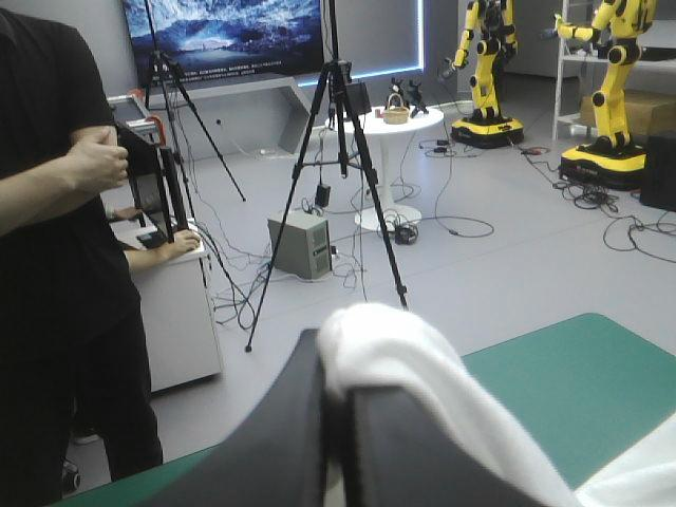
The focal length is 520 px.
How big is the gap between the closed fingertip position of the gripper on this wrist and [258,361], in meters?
2.231

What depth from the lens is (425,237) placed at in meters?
3.110

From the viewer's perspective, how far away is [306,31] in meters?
4.413

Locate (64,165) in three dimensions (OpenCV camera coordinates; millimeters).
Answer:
(-414, -96, 812)

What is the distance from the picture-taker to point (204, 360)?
83.89 inches

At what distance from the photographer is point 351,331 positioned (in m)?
0.105

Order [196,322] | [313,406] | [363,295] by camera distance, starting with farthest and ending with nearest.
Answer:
[363,295]
[196,322]
[313,406]

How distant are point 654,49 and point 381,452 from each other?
16.345 ft

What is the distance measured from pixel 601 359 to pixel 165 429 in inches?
62.16

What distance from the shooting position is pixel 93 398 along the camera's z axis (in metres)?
1.194

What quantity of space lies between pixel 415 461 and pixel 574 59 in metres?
5.168

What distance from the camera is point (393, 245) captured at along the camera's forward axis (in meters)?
3.058

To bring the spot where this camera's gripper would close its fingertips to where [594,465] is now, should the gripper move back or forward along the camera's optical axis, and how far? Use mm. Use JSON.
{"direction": "forward", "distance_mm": 611}

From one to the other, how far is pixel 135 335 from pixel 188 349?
0.929m

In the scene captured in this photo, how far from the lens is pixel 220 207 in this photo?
3.781 meters

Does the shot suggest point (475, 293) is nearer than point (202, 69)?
Yes

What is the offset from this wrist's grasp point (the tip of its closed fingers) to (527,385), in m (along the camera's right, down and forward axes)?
(0.326, 0.235, 0.770)

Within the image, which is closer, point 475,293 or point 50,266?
point 50,266

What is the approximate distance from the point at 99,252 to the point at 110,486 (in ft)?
1.473

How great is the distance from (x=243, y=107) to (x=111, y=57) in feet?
3.493

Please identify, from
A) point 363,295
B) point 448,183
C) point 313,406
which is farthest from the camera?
point 448,183

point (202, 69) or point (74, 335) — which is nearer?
point (74, 335)

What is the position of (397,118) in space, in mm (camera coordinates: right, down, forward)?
(349, -597, 2860)

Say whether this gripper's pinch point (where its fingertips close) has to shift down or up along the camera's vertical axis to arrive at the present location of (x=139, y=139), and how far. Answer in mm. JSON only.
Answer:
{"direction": "up", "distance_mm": 349}

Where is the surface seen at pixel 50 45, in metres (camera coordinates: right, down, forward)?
(-0.485, -0.311, 0.903)

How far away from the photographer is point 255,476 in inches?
2.51

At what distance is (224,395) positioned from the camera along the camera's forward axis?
2090mm
